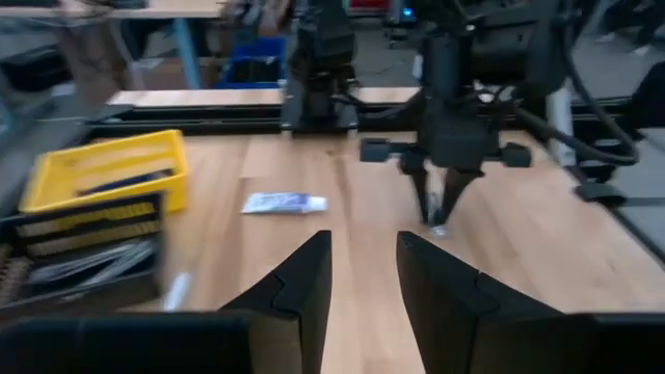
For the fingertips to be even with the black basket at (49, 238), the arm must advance 203 millimetres.
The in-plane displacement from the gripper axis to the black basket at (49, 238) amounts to 301 millimetres to the left and 106 millimetres down.
